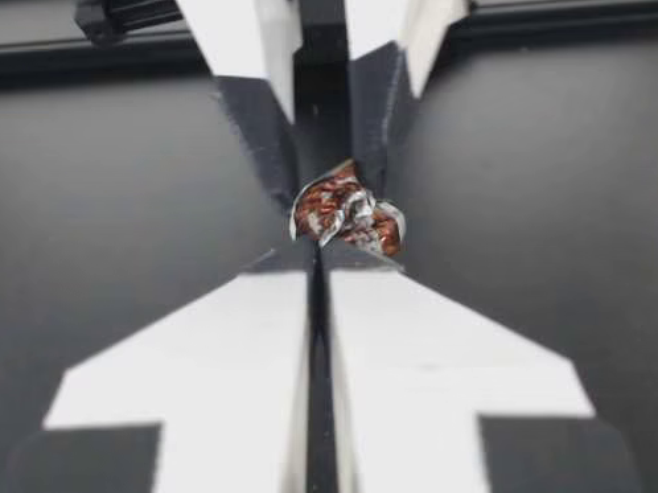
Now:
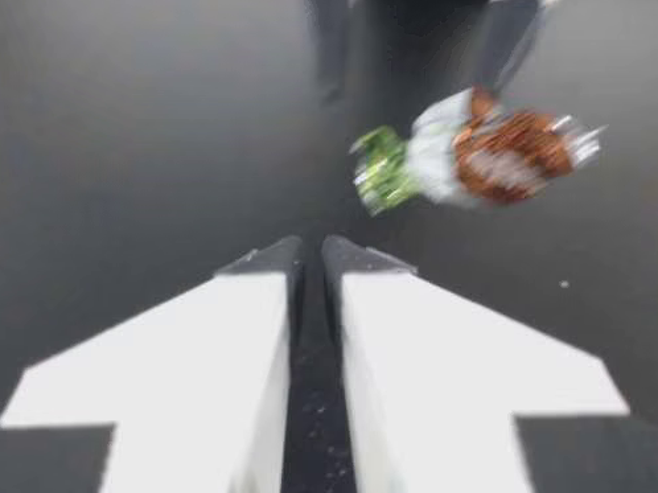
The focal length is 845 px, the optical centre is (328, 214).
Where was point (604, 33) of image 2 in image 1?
[509, 109]
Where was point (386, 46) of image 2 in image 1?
[308, 167]
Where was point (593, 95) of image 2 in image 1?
[507, 169]
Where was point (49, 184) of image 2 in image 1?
[8, 362]
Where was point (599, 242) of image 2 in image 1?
[531, 305]
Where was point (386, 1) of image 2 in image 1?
[303, 126]
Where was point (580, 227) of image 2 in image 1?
[511, 295]
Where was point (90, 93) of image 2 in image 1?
[39, 269]
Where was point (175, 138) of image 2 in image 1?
[121, 294]
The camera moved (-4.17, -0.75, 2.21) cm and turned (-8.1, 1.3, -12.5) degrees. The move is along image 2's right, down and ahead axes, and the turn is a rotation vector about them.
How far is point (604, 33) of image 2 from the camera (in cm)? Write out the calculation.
In image 1: (509, 109)
Lens distortion: small
Without the rotation = (509, 109) rotated by (8.1, -1.3, 12.5) degrees = (525, 28)
Shift in x = 525 - 604 = -79 px
Pixels from centre = 525 - 328 = 197 px
Depth = (focal length × move right - pixels from centre × move ahead) / shift = (845 × (-4.17) - 197 × 2.21) / (-79) = (-3523.65 - 435.37) / (-79) = -3959.02 / (-79) = 50.1 cm
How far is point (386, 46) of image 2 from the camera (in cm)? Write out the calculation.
In image 1: (308, 167)
Lens distortion: small
Without the rotation = (308, 167) rotated by (8.1, -1.3, 12.5) degrees = (312, 41)
Shift in x = 312 - 386 = -74 px
Pixels from centre = 312 - 328 = -16 px
Depth = (focal length × move right - pixels from centre × move ahead) / shift = (845 × (-4.17) - (-16) × 2.21) / (-74) = (-3523.65 - (-35.36)) / (-74) = -3488.29 / (-74) = 47.1 cm
